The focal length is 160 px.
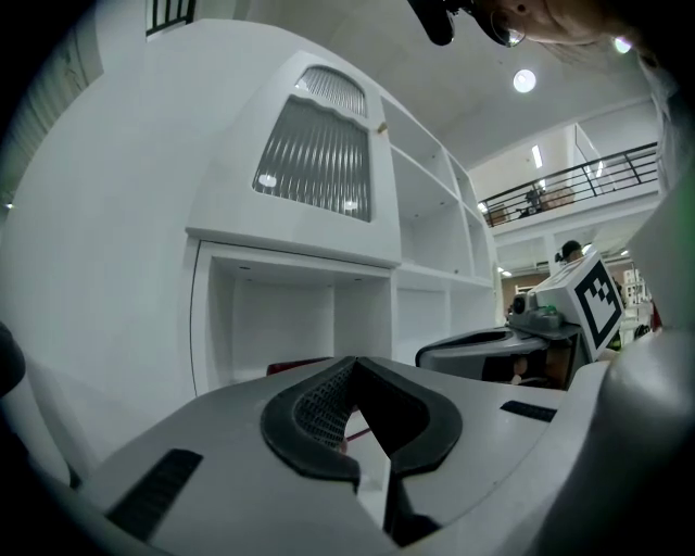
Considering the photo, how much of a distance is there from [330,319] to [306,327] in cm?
7.0

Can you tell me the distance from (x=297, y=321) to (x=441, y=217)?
0.65 metres

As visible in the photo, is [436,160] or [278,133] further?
[436,160]

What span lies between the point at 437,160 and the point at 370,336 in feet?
2.62

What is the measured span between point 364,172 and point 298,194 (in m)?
0.14

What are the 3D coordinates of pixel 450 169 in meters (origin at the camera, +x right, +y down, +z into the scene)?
(0.415, -0.455, 0.565)

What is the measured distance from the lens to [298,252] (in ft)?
0.64

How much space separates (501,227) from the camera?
3117mm

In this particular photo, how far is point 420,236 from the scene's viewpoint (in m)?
0.68

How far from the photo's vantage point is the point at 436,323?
75.8cm

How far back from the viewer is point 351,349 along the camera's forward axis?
356 millimetres

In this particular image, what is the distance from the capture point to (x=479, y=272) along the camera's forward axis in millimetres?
690

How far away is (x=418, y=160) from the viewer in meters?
0.67

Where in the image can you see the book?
(280, 367)

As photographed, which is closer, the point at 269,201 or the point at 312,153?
the point at 269,201

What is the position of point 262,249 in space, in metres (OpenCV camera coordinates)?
(-0.103, -0.032, 0.174)

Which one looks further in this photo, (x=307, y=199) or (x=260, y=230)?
(x=307, y=199)

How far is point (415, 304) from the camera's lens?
2.232 ft
